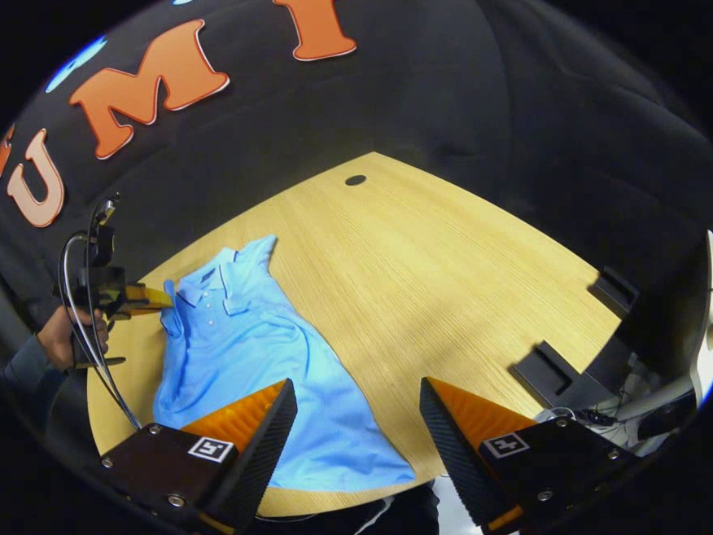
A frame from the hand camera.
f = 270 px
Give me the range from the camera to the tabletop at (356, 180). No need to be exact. 585 mm
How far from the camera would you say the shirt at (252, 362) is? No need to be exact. 300 mm
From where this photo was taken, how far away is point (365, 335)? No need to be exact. 300 mm
